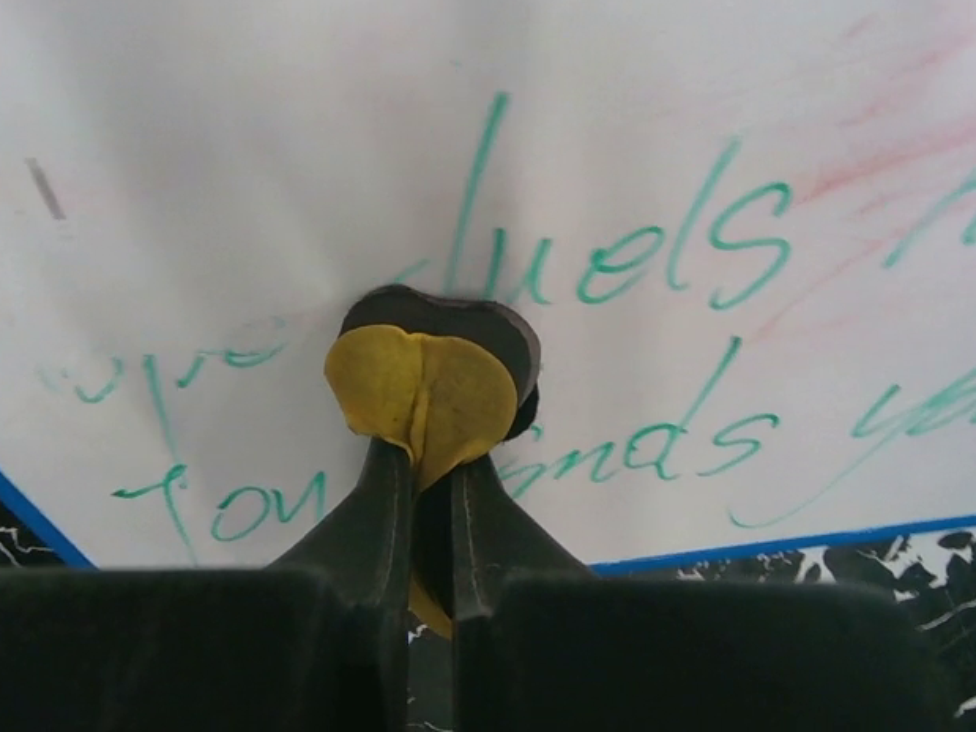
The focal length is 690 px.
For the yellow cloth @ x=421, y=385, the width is 1.2 in.
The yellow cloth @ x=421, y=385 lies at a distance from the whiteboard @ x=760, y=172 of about 2.7 in.
